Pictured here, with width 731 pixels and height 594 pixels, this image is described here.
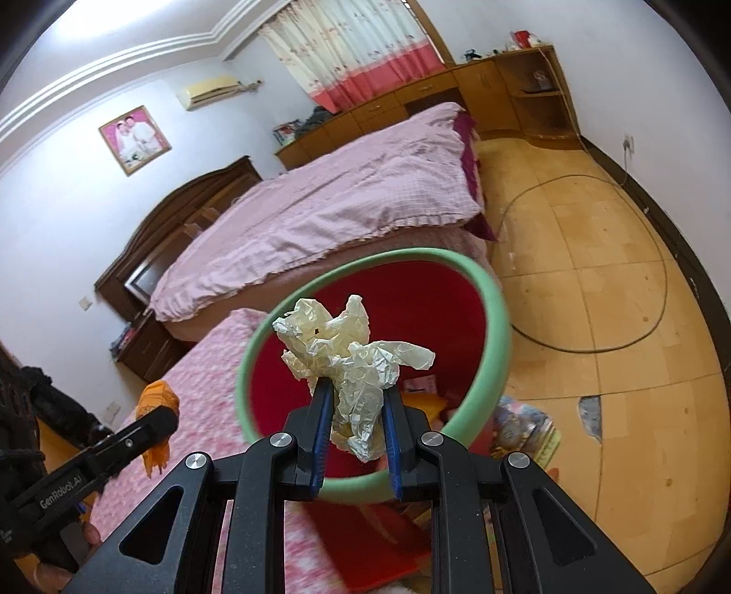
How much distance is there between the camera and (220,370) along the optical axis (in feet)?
1.151

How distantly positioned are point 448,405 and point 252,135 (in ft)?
11.674

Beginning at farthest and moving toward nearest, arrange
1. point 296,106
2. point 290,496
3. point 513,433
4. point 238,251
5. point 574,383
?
point 296,106
point 238,251
point 574,383
point 513,433
point 290,496

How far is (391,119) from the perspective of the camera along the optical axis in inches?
92.10

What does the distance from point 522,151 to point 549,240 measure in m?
1.237

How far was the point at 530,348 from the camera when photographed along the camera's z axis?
721 millimetres

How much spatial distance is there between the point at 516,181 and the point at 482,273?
1.656 meters

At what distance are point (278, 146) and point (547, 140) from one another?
10.022ft

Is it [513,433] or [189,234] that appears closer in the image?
[513,433]

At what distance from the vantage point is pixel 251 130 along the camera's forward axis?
8.941 feet

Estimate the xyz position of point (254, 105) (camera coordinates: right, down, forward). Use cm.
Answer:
(-135.2, -266.4, 273.1)

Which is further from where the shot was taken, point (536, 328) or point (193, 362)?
point (536, 328)

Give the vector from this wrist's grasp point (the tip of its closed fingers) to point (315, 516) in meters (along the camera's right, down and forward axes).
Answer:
(-0.036, 0.128, 0.054)

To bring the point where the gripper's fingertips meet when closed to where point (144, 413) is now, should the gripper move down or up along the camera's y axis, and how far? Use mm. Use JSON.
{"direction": "down", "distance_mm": 28}

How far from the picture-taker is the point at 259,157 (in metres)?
2.831

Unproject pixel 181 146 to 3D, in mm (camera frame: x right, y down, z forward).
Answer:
(-1742, -1626, 2007)

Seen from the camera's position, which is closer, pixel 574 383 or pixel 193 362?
pixel 193 362

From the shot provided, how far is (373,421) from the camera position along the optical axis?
0.100 metres

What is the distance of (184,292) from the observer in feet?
4.400

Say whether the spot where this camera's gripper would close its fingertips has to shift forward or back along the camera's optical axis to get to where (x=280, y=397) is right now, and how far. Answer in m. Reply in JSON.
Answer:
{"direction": "forward", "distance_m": 0.155}

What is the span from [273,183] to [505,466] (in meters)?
2.732

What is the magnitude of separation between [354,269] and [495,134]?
2632mm

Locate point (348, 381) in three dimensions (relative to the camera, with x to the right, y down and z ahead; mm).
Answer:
(-4, 26, 104)

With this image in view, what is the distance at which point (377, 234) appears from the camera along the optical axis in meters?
0.623

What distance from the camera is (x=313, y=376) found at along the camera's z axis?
11.4 centimetres

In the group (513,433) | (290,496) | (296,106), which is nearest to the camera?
(290,496)

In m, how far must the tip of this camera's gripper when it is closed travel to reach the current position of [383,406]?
0.029
